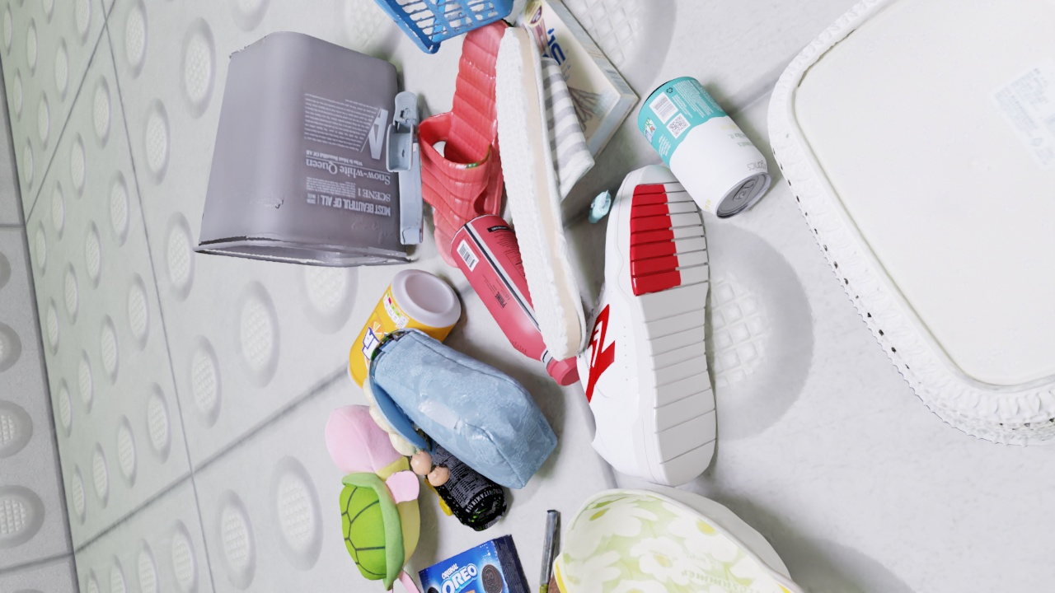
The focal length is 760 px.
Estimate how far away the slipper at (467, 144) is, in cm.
72.4
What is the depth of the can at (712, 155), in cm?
54.4
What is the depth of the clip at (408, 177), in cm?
79.6
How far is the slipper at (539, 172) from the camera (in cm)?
60.8
